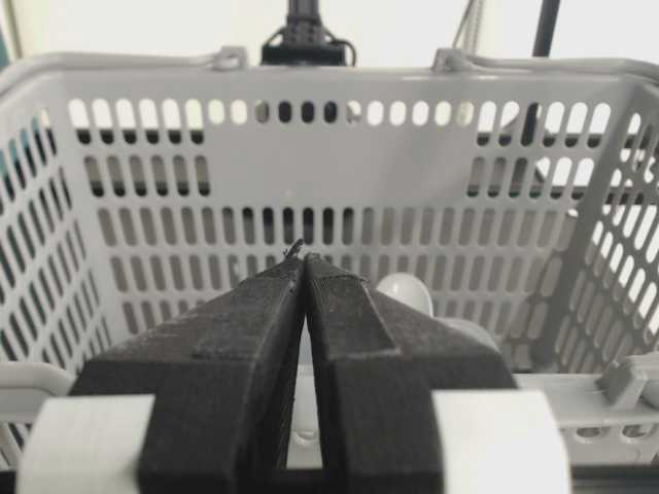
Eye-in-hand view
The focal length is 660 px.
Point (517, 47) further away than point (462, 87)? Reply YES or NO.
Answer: YES
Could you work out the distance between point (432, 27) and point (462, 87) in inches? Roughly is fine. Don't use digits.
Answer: twenty-five inches
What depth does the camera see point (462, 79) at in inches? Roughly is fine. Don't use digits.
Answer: seventeen inches
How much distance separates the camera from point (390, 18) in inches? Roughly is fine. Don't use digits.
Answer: forty inches
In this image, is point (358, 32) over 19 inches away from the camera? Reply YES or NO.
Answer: YES
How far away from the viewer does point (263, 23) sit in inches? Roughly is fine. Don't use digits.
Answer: forty inches
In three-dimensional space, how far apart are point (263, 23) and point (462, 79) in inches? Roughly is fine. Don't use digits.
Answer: twenty-seven inches
